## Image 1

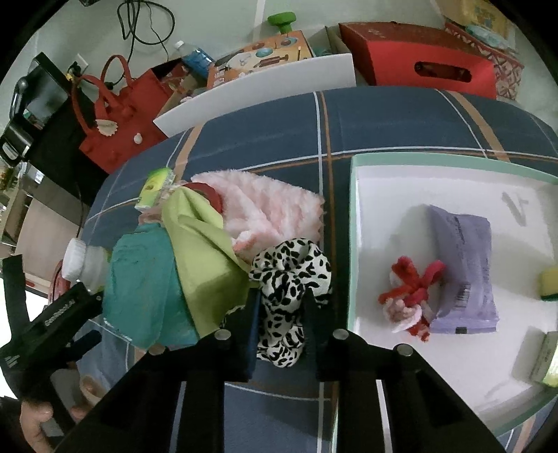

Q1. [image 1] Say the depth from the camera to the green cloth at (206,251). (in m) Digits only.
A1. 0.137

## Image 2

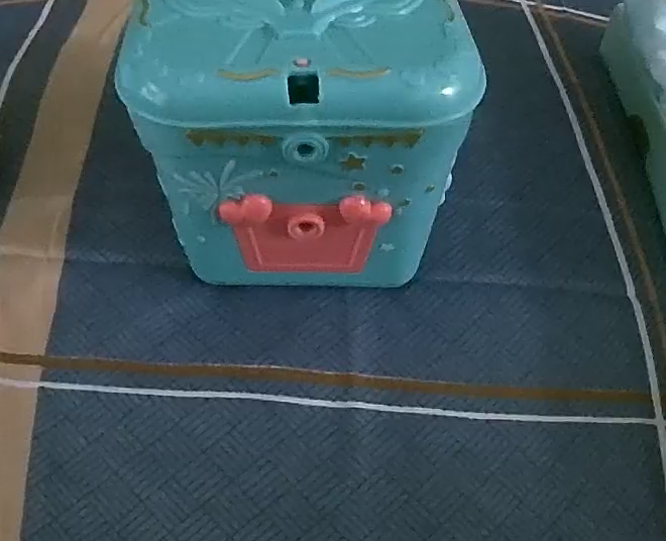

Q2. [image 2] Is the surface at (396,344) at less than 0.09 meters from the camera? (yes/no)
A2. No

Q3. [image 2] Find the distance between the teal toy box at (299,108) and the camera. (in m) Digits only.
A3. 0.122

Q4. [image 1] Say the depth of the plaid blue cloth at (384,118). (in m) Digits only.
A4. 0.199

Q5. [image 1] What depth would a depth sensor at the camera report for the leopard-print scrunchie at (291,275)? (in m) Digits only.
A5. 0.114

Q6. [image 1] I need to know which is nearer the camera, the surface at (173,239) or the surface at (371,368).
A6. surface at (371,368)

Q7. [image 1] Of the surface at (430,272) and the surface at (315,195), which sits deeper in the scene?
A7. surface at (315,195)

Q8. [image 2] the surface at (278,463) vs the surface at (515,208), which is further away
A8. surface at (515,208)

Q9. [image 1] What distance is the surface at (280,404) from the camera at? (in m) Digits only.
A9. 0.129

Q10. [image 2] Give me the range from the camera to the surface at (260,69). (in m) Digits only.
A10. 0.122

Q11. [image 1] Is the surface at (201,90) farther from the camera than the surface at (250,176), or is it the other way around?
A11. surface at (201,90)

